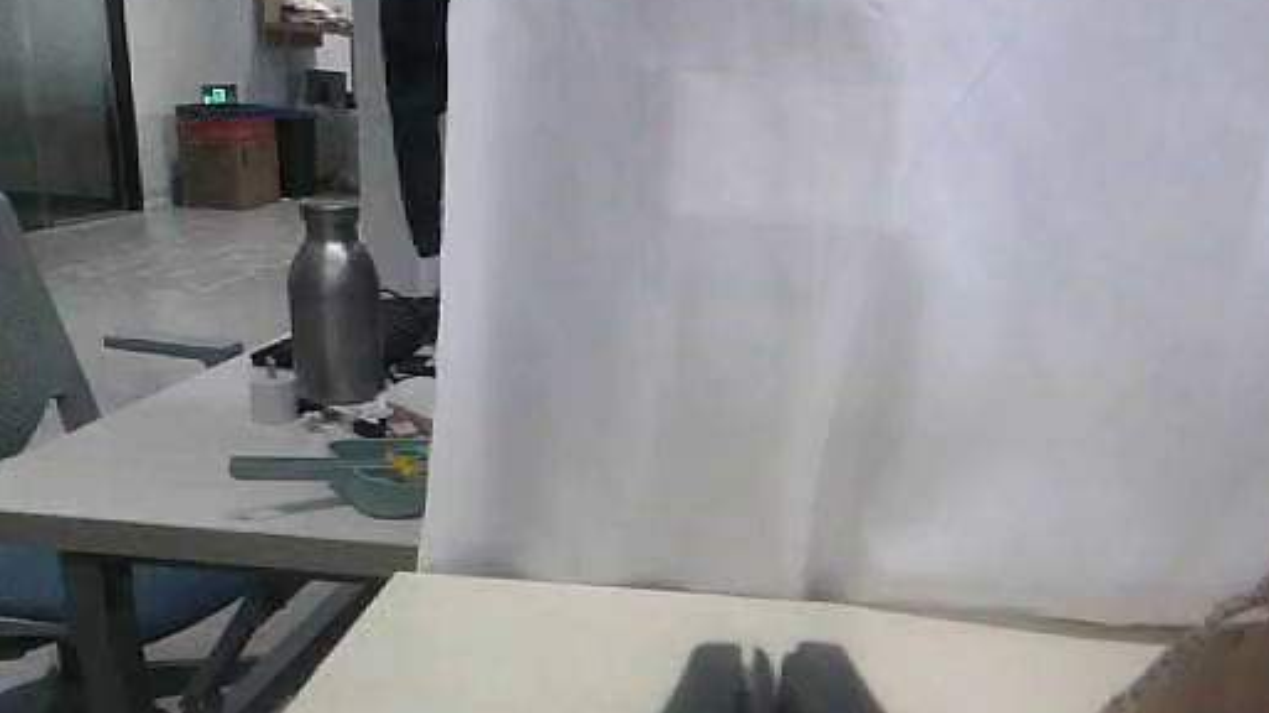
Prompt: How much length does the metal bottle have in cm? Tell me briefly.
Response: close to 17.6 cm

